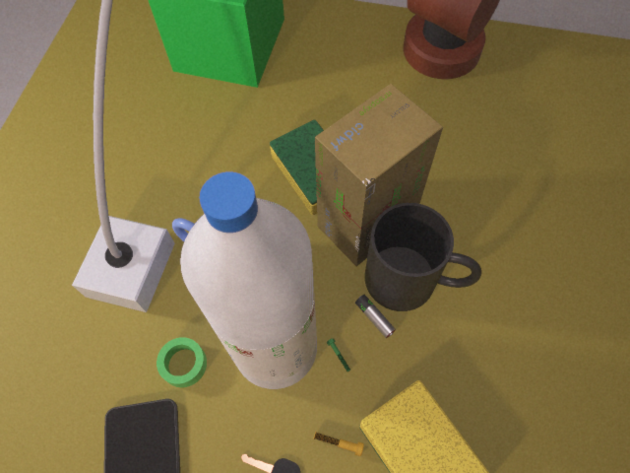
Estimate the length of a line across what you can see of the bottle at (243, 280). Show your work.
Actual size ≈ 8.2 cm
Opposite edges: (186, 284), (312, 276)
Size in the image = √((312 − 186)² + (284 − 276)²) = 126 px
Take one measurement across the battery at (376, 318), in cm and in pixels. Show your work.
Actual size ≈ 5.1 cm
Opposite edges: (358, 297), (391, 334)
Size in the image = √((391 − 358)² + (334 − 297)²) = 50 px
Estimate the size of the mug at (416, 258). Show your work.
Actual size ≈ 10.0 cm
Opposite edges: (393, 205), (431, 294)
Size in the image = √((431 − 393)² + (294 − 205)²) = 97 px
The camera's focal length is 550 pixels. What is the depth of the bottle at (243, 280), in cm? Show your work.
Depth = focal length × actual size / size in the image = 550 × 8.2 / 126 = 35.8 cm
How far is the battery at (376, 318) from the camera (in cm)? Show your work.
Depth = focal length × actual size / size in the image = 550 × 5.1 / 50 = 56.1 cm
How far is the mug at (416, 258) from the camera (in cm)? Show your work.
Depth = focal length × actual size / size in the image = 550 × 10.0 / 97 = 56.7 cm
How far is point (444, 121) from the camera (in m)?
0.701
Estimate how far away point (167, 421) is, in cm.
53.7
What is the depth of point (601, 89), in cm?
72.0
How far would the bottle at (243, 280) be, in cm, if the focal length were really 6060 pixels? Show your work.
Depth = focal length × actual size / size in the image = 6060 × 8.2 / 126 = 394.4 cm
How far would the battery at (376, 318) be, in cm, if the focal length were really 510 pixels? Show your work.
Depth = focal length × actual size / size in the image = 510 × 5.1 / 50 = 52.0 cm
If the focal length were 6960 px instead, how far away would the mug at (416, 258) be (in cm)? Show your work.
Depth = focal length × actual size / size in the image = 6960 × 10.0 / 97 = 717.5 cm
